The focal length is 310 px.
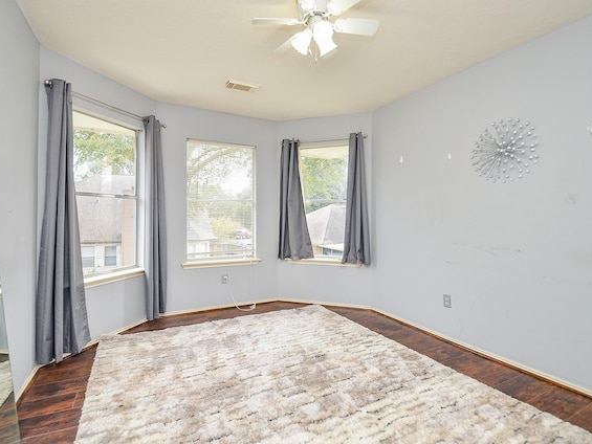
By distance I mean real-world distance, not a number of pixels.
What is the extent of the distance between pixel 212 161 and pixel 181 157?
0.40 meters

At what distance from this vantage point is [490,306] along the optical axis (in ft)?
9.22

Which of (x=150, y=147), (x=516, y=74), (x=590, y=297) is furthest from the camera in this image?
(x=150, y=147)

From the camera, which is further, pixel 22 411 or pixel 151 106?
pixel 151 106

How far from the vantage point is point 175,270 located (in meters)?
3.81

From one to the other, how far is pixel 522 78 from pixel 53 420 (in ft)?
13.6

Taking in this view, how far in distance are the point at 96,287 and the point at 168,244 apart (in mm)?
958

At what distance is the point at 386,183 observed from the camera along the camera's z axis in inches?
156

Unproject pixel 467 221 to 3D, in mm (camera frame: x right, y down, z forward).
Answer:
(1628, -5, 3005)

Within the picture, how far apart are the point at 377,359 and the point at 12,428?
2428 mm

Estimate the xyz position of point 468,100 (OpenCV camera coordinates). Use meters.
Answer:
(1.62, -1.15, 2.97)

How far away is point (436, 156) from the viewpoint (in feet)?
10.8

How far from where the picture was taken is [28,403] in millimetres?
1959

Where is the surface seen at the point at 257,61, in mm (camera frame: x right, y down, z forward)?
(-355, -1452, 2773)

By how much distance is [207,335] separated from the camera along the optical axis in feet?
10.2

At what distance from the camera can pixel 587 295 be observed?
88.2 inches

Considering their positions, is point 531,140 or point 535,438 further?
point 531,140

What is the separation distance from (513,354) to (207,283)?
3287 millimetres

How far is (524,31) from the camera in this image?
2390mm

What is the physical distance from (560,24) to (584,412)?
2.65 m

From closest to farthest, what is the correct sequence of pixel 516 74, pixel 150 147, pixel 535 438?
1. pixel 535 438
2. pixel 516 74
3. pixel 150 147

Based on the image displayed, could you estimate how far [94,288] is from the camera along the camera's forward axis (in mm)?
2928

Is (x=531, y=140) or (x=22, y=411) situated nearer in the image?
(x=22, y=411)
